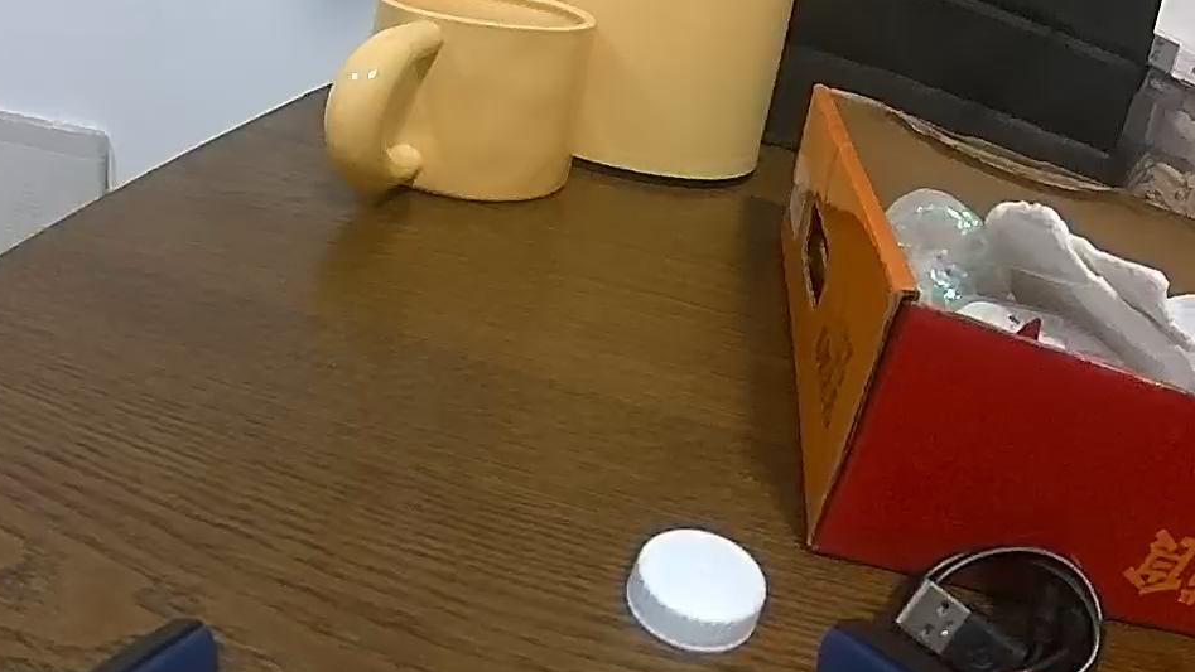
If both sat the same distance from one lamp, which of the white lid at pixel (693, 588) or the yellow mug would cast the smaller shadow? Return JSON.
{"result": "the white lid"}
Suppose the picture is spun 180°: on which side of the yellow mug does the white lid land, left or right? Return JSON.
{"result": "left"}
If a cover slid in from the right edge of the image, would the yellow mug be hidden before or after the white lid? Return JSON.
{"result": "after"}
If a camera's view just spans the yellow mug, would the white lid at that same distance fit inside it too? Return JSON.
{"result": "yes"}
Considering only the yellow mug and the white lid, is the yellow mug in the background or the foreground? Return JSON.
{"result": "the background"}
If the picture stays fixed, which way must the frame move to put the red cardboard box at pixel (945, 434) in the centre, left or right? Return JSON.
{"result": "right"}
